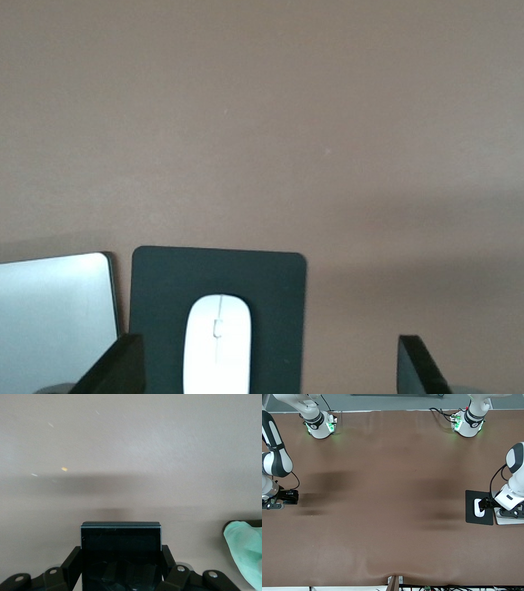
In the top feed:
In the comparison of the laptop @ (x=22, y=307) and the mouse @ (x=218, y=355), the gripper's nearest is the mouse.
